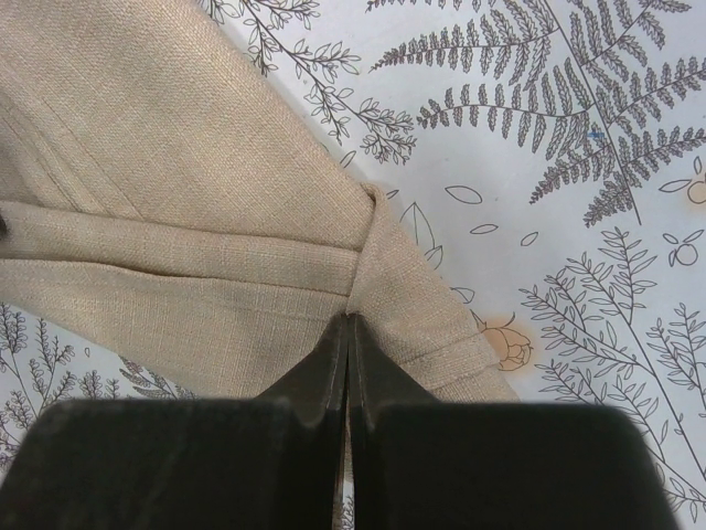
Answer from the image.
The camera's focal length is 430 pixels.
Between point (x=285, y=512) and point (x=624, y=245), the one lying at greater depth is point (x=624, y=245).
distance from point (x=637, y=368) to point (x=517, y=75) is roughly 10.6 cm
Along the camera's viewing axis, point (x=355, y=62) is 14.0 cm out.
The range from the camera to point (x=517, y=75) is 13.4 cm.
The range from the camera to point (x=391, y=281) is 14.3 cm.
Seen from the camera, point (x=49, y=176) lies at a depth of 15.7 cm.
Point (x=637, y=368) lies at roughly 14.7 cm from the camera.
